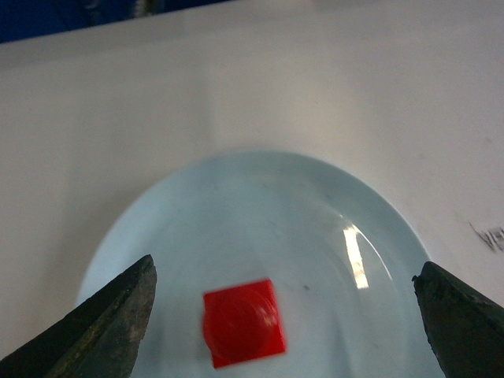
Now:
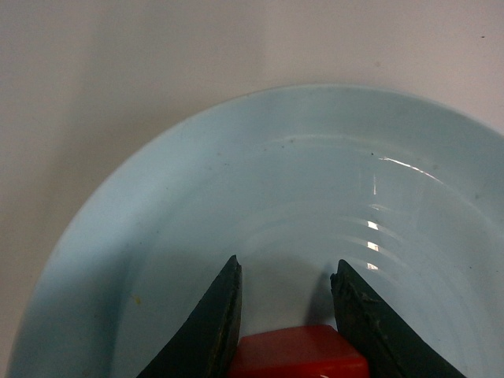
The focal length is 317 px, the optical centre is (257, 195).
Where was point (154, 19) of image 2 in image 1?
[125, 132]
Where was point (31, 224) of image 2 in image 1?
[67, 273]
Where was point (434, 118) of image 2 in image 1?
[293, 158]
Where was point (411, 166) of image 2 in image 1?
[291, 188]
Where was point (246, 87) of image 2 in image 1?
[187, 162]
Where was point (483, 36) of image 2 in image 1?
[326, 102]
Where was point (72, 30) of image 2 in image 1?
[75, 149]
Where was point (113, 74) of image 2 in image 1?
[105, 170]
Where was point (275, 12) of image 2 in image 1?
[199, 113]
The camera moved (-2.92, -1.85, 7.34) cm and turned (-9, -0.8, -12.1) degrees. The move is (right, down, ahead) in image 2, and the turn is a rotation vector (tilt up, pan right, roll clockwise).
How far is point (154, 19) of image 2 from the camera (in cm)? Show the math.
Same point in image 1: (125, 132)
Lens distortion: small
Corrected for the turn = (125, 132) rotated by (9, 0.8, 12.1) degrees = (146, 51)
Shift in y = 51 − 19 = 32 px
Pixels from centre = 51 − 195 = -144 px
Depth = (focal length × move down − pixels from centre × move ahead) / shift = (317 × (-1.85) − (-144) × 7.34) / 32 = (-586.45 − (-1056.96)) / 32 = 470.51 / 32 = 14.7 cm
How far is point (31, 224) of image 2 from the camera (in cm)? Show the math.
Same point in image 1: (67, 273)
Lens distortion: small
Corrected for the turn = (67, 273) rotated by (9, 0.8, 12.1) degrees = (69, 182)
Shift in y = 182 − 224 = -42 px
Pixels from centre = 182 − 195 = -13 px
Depth = (focal length × move down − pixels from centre × move ahead) / shift = (317 × (-1.85) − (-13) × 7.34) / (-42) = (-586.45 − (-95.42)) / (-42) = -491.03 / (-42) = 11.7 cm
